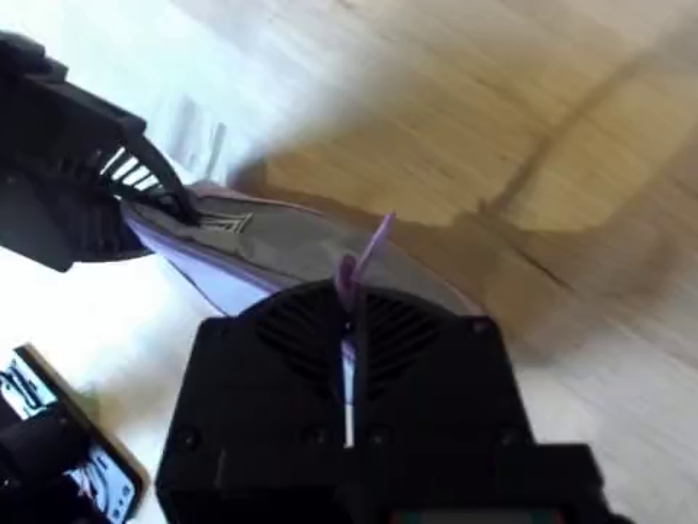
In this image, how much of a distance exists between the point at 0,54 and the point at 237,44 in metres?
0.133

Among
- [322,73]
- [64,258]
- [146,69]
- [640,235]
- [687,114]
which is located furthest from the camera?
[146,69]

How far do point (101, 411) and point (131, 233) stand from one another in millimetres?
287

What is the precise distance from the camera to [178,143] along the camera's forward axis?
14.45 inches

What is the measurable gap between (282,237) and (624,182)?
15.8cm

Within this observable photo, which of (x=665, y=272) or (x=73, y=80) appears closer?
(x=665, y=272)

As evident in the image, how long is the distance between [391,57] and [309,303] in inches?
6.67

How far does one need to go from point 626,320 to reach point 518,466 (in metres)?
0.185

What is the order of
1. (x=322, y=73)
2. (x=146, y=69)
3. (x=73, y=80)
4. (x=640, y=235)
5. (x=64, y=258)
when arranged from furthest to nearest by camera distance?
(x=73, y=80) → (x=146, y=69) → (x=322, y=73) → (x=64, y=258) → (x=640, y=235)

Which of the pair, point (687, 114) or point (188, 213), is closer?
point (687, 114)

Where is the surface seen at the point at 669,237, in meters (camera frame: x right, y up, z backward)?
(0.142, 0.011, -0.237)

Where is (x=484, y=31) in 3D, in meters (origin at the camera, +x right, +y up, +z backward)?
(0.064, 0.109, -0.251)

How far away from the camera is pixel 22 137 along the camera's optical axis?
0.243 metres

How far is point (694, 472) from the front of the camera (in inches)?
10.15

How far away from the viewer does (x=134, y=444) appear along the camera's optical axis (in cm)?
48.2

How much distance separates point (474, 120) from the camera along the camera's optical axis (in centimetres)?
26.5

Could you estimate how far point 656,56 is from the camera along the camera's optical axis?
221mm

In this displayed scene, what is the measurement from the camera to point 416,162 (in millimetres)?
285

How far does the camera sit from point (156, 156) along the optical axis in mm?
264

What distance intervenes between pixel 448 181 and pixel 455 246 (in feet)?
0.116

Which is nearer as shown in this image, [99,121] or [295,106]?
[99,121]

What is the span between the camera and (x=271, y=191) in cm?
33.8

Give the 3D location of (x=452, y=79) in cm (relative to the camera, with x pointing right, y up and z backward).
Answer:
(5.2, 9.1, -26.4)
